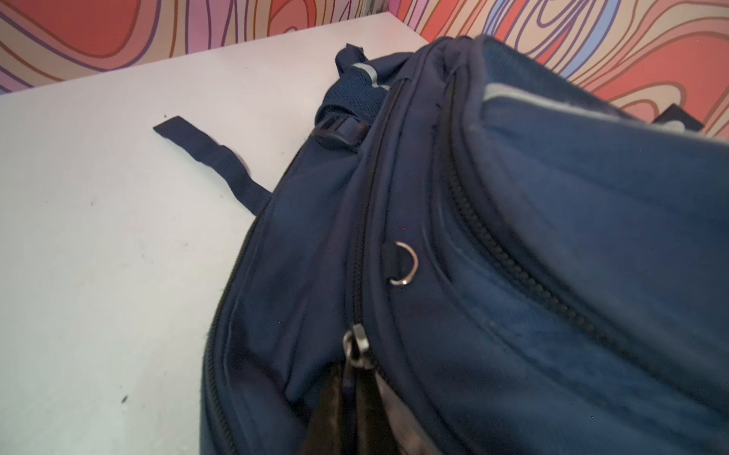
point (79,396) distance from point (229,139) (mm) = 186
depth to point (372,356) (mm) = 103
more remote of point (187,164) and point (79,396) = point (187,164)
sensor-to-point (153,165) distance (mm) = 198
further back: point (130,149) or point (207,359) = point (130,149)
